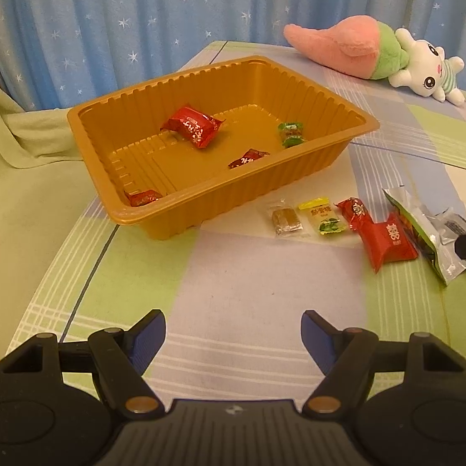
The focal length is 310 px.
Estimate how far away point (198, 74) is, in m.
0.34
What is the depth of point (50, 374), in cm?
6.5
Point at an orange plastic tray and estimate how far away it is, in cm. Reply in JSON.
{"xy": [326, 160], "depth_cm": 30.9}
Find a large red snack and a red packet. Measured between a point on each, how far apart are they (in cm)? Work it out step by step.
Large red snack: at (194, 128), depth ≈ 32.8 cm
Red packet: at (379, 235), depth ≈ 23.2 cm
Gap across the image ≈ 20.1 cm
Depth gap = 32.8 - 23.2 = 9.6 cm
Straight-line distance = √(gap across the image² + depth gap²) = √(20.1² + 9.6²) = 22.3 cm
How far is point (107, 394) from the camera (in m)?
0.07
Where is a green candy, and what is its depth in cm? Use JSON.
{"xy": [290, 133], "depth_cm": 33.9}
